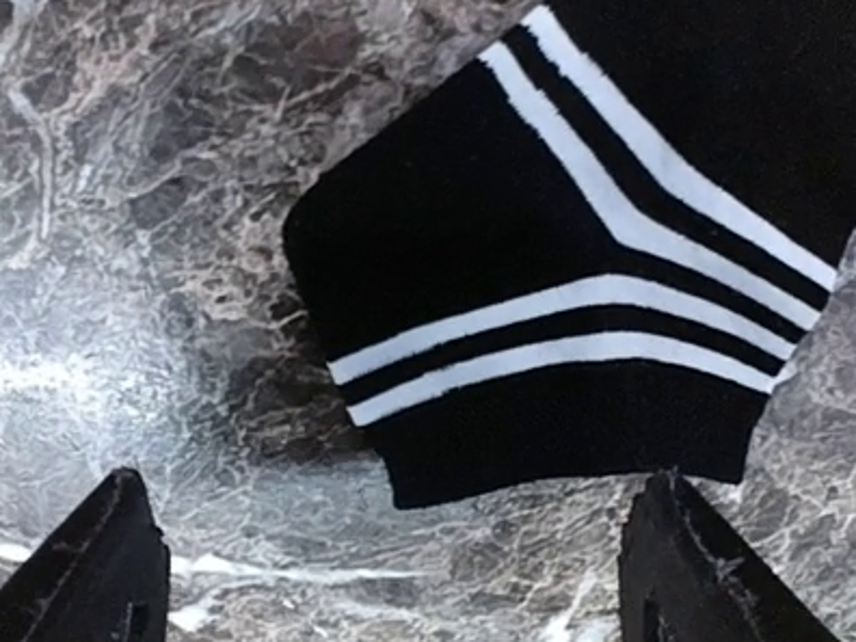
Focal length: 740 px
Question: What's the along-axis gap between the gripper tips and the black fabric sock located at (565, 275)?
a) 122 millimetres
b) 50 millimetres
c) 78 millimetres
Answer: b

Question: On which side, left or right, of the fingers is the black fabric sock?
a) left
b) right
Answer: b

